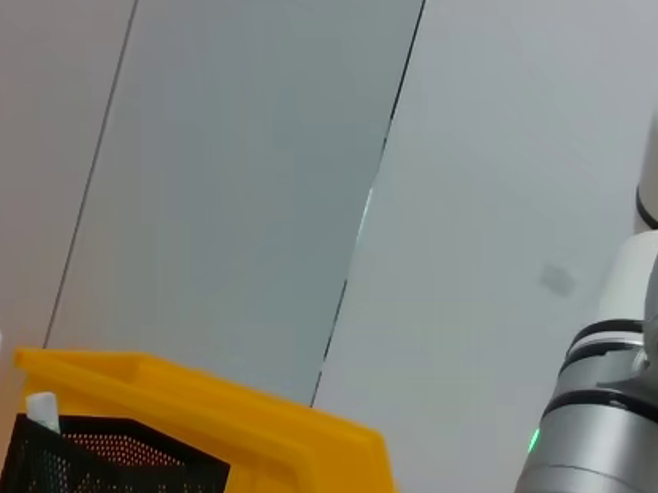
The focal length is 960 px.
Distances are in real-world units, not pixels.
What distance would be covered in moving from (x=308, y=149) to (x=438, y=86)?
191mm

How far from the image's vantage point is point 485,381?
0.943m

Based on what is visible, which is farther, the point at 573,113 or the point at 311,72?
the point at 573,113

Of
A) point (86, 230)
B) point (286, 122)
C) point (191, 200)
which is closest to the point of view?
point (86, 230)

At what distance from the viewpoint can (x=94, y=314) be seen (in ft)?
2.170

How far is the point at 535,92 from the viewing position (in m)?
0.958

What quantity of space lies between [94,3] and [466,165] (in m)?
0.473

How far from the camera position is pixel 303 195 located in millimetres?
880

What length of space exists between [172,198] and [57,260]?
117mm

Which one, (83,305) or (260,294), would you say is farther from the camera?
(260,294)

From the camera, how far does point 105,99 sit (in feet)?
2.047

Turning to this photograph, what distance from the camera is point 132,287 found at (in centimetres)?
69.0

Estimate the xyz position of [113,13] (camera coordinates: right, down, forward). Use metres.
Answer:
(-0.136, -0.146, 0.614)

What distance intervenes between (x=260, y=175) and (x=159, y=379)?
227 mm

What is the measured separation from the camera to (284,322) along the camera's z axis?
2.974 feet

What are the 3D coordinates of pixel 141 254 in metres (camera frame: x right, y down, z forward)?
(-0.135, 0.006, 0.693)

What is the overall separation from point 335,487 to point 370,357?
38.4 cm

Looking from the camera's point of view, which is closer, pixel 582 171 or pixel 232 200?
pixel 232 200

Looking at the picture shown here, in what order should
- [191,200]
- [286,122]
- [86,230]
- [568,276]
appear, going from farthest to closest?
[568,276], [286,122], [191,200], [86,230]

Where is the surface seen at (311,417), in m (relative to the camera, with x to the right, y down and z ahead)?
(-0.011, 0.110, 0.614)

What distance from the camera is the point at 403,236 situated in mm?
985

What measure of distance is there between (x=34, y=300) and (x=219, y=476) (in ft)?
0.763

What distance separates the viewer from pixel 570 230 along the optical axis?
934mm
